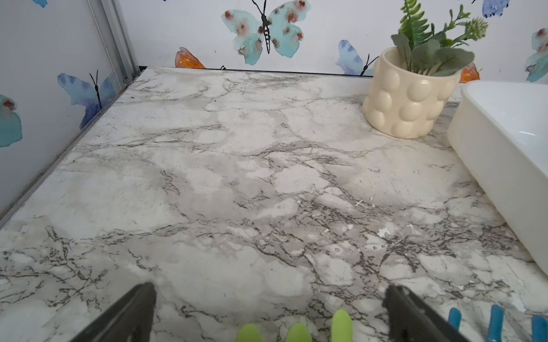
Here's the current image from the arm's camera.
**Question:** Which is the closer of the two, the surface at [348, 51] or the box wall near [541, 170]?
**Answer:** box wall near [541, 170]

